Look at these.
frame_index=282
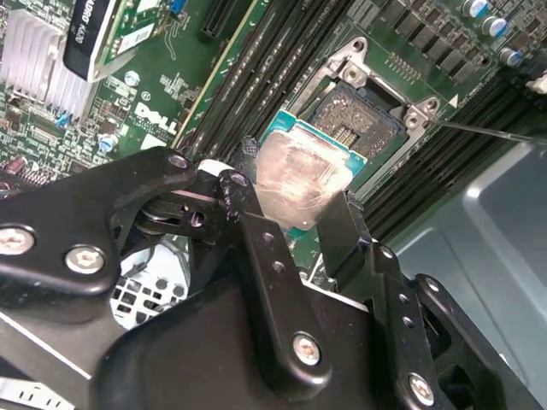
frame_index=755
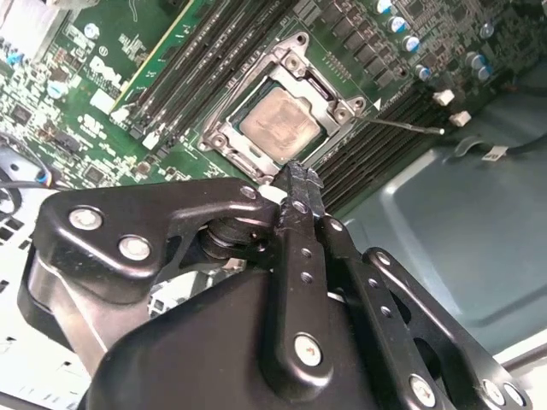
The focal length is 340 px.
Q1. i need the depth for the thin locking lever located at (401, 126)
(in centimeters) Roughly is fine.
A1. 23 centimetres or so.

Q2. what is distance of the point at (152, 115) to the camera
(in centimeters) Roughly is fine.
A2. Around 22 centimetres.

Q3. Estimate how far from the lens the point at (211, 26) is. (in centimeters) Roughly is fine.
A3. Maybe 20 centimetres.

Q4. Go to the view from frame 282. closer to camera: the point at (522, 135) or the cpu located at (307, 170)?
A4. The cpu located at (307, 170), by the look of it.

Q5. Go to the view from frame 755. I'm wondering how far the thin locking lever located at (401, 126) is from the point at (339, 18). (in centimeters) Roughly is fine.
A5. roughly 8 centimetres

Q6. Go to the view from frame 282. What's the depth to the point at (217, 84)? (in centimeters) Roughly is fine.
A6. Maybe 17 centimetres.

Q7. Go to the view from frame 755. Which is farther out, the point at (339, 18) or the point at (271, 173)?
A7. My answer is the point at (271, 173).

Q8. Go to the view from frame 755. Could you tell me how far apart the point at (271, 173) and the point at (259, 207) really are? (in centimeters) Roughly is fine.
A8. That's roughly 14 centimetres.

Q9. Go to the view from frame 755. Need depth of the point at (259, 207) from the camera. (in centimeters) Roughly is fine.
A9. 11 centimetres from the camera.

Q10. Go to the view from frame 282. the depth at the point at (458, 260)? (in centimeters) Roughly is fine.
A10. Maybe 21 centimetres.

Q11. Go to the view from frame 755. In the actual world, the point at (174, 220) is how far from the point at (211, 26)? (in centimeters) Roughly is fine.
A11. Approximately 16 centimetres.

